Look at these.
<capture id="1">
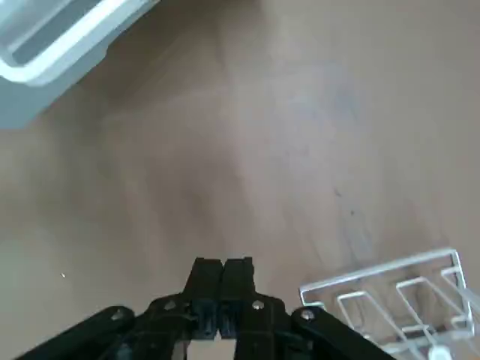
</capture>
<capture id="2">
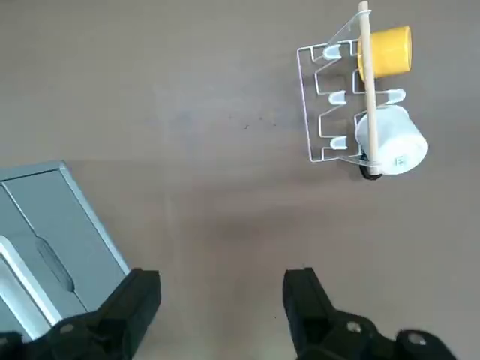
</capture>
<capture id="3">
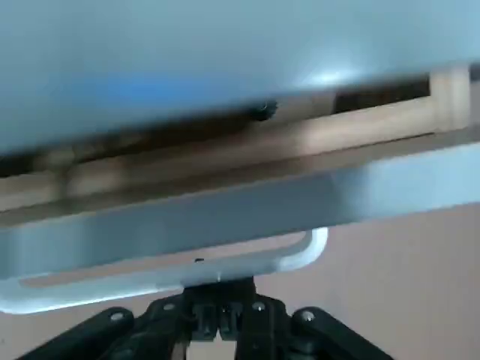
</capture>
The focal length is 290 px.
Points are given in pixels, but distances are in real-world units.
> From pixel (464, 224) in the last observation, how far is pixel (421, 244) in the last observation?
They're about 6.2 centimetres apart.
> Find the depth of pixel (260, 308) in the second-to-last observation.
Somewhere near 67.2 centimetres.
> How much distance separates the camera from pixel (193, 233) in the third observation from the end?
Looks like 43.2 centimetres.
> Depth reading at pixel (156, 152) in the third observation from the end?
Depth: 41.6 centimetres.
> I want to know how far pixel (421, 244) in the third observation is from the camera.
Maybe 39.2 centimetres.
